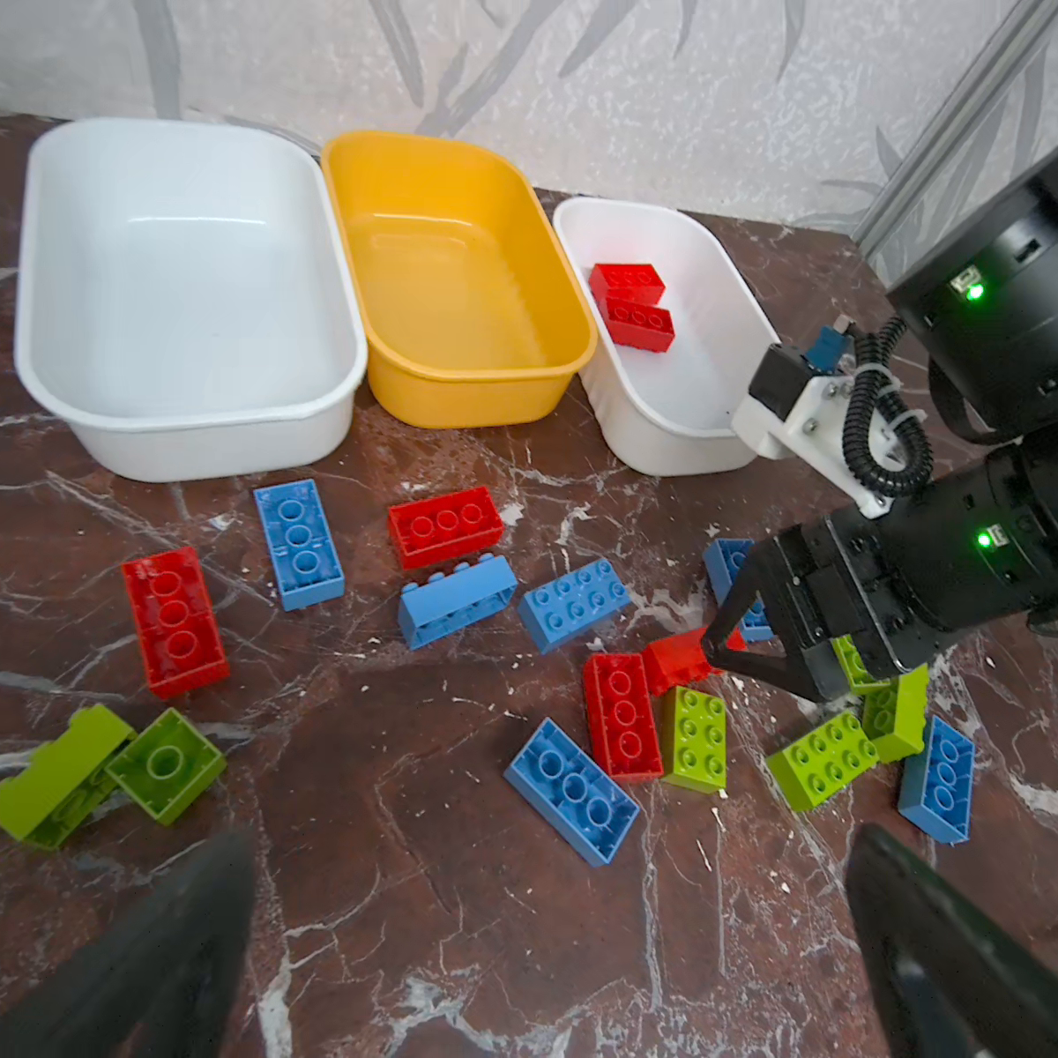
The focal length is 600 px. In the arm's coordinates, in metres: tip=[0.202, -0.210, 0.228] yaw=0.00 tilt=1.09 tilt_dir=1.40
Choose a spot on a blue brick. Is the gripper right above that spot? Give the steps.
Blue brick: at (554, 773)
Going straight down, the gripper lands at: (391, 932)
Offset right in the picture ≈ 0.072 m
Offset up in the picture ≈ 0.064 m
Picture right, in the arm's axes = (cos(yaw), sin(yaw)) = (cos(0.00), sin(0.00)) = (1.000, 0.000)
Picture up, in the arm's axes = (-sin(yaw), cos(yaw)) = (0.000, 1.000)
Move = offset right × picture right + offset up × picture up = 0.072 × (1.000, 0.000) + 0.064 × (0.000, 1.000) = (0.072, 0.064) m
New position = tip + move = (0.202, -0.210) + (0.072, 0.064) = (0.274, -0.146) m
Distance to move = √(0.072² + 0.064²) = 0.096 m
Lined up (within 0.02 m)? 0.096 ≥ 0.02, so no
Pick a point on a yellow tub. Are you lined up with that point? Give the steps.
Yellow tub: at (483, 332)
Going straight down, the gripper lands at: (391, 932)
Offset right in the picture ≈ 0.021 m
Offset up in the picture ≈ 0.379 m
Picture right, in the arm's axes = (cos(yaw), sin(yaw)) = (cos(0.00), sin(0.00)) = (1.000, 0.000)
Picture up, in the arm's axes = (-sin(yaw), cos(yaw)) = (0.000, 1.000)
Move = offset right × picture right + offset up × picture up = 0.021 × (1.000, 0.000) + 0.379 × (0.000, 1.000) = (0.021, 0.379) m
New position = tip + move = (0.202, -0.210) + (0.021, 0.379) = (0.223, 0.169) m
Distance to move = √(0.021² + 0.379²) = 0.380 m
Lined up (within 0.02 m)? 0.380 ≥ 0.02, so no
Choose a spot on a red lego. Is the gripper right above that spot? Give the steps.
Red lego: at (183, 655)
Going straight down, the gripper lands at: (391, 932)
Offset right in the picture ≈ -0.115 m
Offset up in the picture ≈ 0.106 m
Picture right, in the arm's axes = (cos(yaw), sin(yaw)) = (cos(0.00), sin(0.00)) = (1.000, 0.000)
Picture up, in the arm's axes = (-sin(yaw), cos(yaw)) = (0.000, 1.000)
Move = offset right × picture right + offset up × picture up = -0.115 × (1.000, 0.000) + 0.106 × (0.000, 1.000) = (-0.115, 0.106) m
New position = tip + move = (0.202, -0.210) + (-0.115, 0.106) = (0.087, -0.104) m
Distance to move = √((-0.115)² + 0.106²) = 0.156 m
Lined up (within 0.02 m)? 0.156 ≥ 0.02, so no
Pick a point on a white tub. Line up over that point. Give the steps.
White tub: at (189, 328)
Going straight down, the gripper lands at: (391, 932)
Offset right in the picture ≈ -0.175 m
Offset up in the picture ≈ 0.318 m
Picture right, in the arm's axes = (cos(yaw), sin(yaw)) = (cos(0.00), sin(0.00)) = (1.000, 0.000)
Picture up, in the arm's axes = (-sin(yaw), cos(yaw)) = (0.000, 1.000)
Move = offset right × picture right + offset up × picture up = -0.175 × (1.000, 0.000) + 0.318 × (0.000, 1.000) = (-0.175, 0.318) m
New position = tip + move = (0.202, -0.210) + (-0.175, 0.318) = (0.027, 0.108) m
Distance to move = √((-0.175)² + 0.318²) = 0.363 m
Lined up before moving (within 0.02 m)? 0.363 ≥ 0.02, so no
